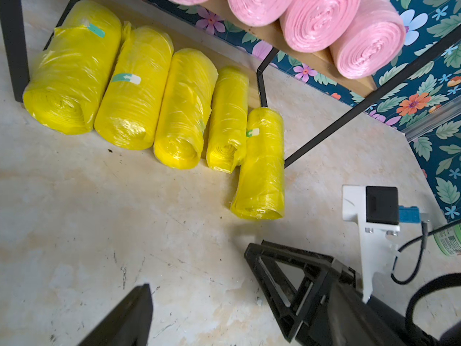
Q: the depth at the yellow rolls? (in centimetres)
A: 23.6 centimetres
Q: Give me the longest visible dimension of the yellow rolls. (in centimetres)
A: 13.6 centimetres
